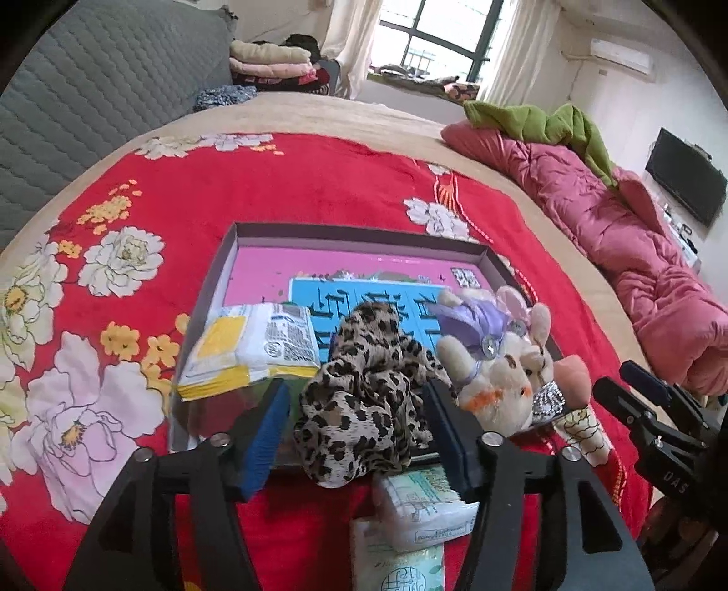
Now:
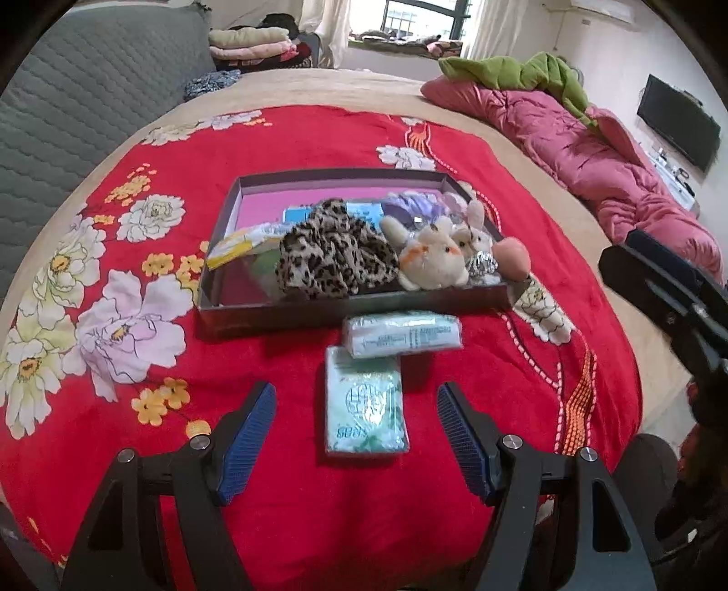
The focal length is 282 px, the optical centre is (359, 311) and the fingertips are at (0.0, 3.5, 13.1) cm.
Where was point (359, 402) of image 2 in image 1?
[397, 588]
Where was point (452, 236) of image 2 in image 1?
[521, 364]
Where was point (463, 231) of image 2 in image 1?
[535, 356]
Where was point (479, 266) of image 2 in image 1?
[545, 403]
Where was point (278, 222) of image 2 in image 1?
[283, 301]
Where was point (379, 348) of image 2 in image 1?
[432, 541]
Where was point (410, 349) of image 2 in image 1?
[466, 532]
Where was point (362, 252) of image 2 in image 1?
[414, 395]
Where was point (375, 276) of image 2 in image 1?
[430, 432]
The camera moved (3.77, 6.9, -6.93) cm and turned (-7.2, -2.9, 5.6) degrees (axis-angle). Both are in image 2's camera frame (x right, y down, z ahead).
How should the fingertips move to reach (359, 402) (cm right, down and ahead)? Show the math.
In image 1: (397, 588)
Lens distortion: too large to triangulate
Depth by eye ~ 17.5 cm
Right of the camera ~ 0.0 cm
Down from the camera ~ 5.8 cm
Offset = (right, down, depth) - fingertips = (0.0, 5.8, 17.5) - (0.0, 3.5, 13.1) = (0.0, 2.3, 4.4) cm
Between the fingers? no
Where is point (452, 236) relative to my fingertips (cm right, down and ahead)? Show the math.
In image 1: (521, 364)
Lens distortion: too large to triangulate
Depth by eye ~ 23.3 cm
Right of the camera ~ 8.2 cm
Down from the camera ~ -6.7 cm
Offset = (right, down, depth) - fingertips = (8.2, -6.7, 23.3) - (0.0, 3.5, 13.1) = (8.2, -10.2, 10.2) cm
Between the fingers? no
